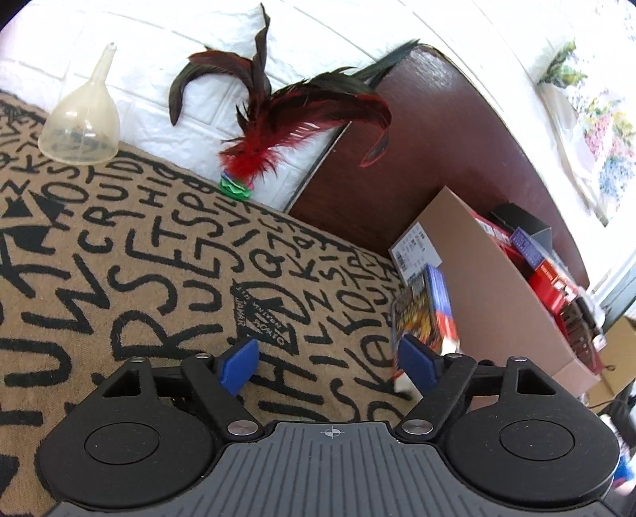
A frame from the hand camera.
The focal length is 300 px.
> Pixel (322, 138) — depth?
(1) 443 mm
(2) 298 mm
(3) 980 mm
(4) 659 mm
(2) 298 mm
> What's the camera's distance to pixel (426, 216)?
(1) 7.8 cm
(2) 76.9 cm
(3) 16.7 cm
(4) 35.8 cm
(4) 35.8 cm
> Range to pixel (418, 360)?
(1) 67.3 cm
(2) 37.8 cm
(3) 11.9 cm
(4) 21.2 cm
(3) 11.9 cm
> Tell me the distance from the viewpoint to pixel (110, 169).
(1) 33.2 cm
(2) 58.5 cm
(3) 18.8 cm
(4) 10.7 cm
(3) 18.8 cm
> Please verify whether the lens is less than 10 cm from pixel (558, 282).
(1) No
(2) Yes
(1) No
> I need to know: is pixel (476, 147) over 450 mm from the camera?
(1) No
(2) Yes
(1) No
